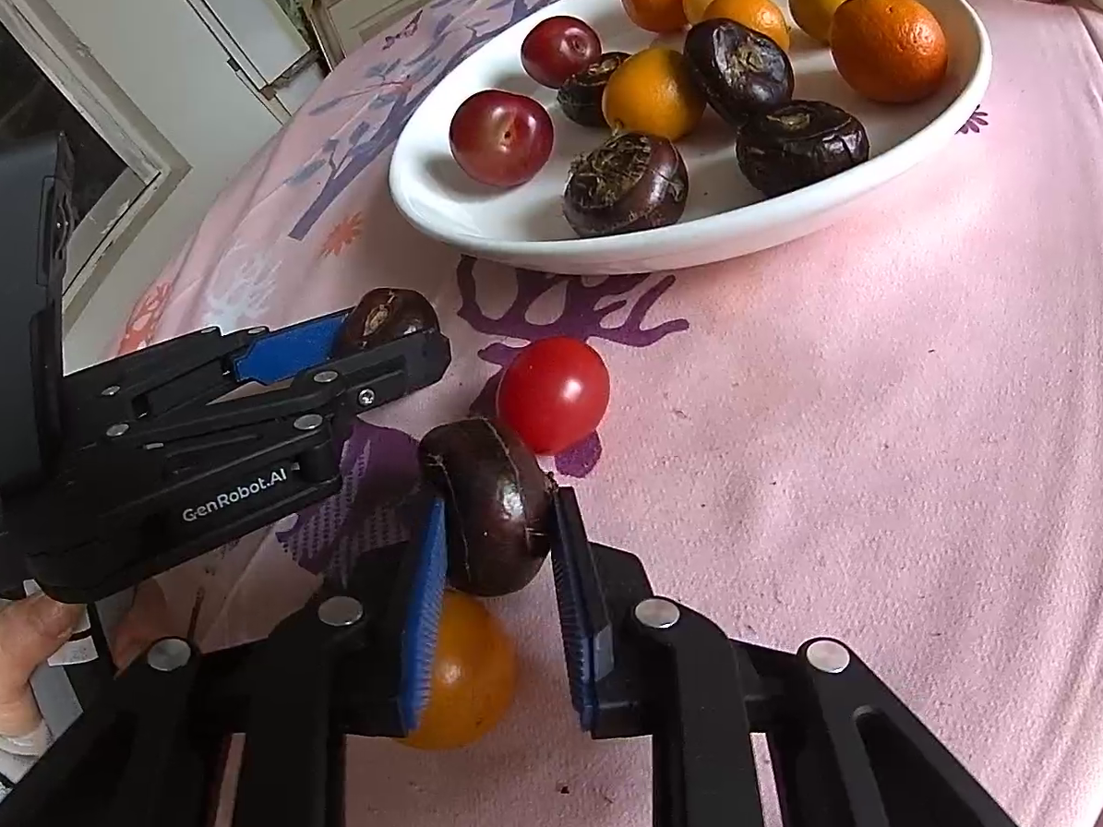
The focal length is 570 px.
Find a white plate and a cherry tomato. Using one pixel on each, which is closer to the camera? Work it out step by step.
White plate: at (514, 225), depth ≈ 20.8 cm
Cherry tomato: at (555, 384), depth ≈ 14.0 cm
Comparison: 14.0 < 20.8
Answer: cherry tomato
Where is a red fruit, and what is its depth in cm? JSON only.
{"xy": [560, 46], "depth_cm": 24.2}
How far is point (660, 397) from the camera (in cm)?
14.9
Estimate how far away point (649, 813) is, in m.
0.086
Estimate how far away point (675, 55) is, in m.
0.176
